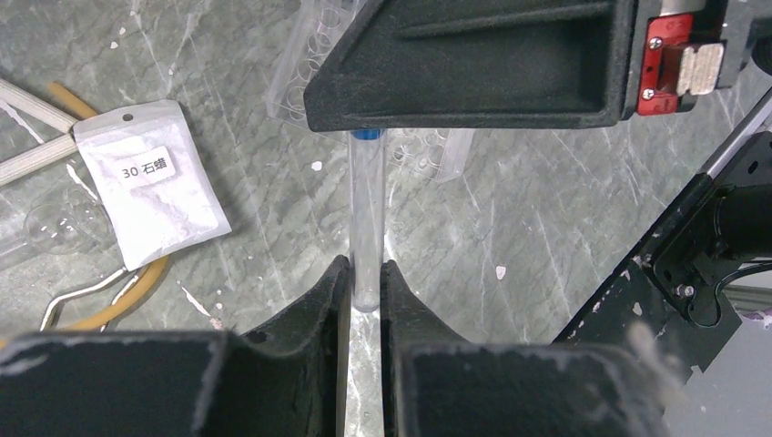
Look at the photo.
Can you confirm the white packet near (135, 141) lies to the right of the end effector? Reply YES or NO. NO
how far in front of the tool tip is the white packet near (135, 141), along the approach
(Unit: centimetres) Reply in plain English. The white packet near (135, 141) lies ahead of the gripper tips, along the gripper axis, by 10.0 cm.
